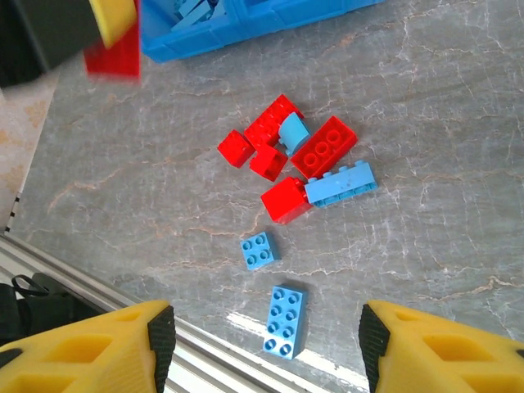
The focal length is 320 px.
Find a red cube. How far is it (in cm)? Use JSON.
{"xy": [286, 199], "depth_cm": 31.9}
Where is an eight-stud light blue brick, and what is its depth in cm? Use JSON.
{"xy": [284, 321], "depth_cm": 30.9}
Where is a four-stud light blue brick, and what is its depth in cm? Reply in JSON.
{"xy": [258, 250], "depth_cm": 33.5}
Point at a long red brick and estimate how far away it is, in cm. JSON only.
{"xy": [325, 146], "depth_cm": 32.6}
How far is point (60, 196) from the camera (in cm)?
53.1
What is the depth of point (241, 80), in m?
0.409
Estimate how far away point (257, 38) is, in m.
0.410
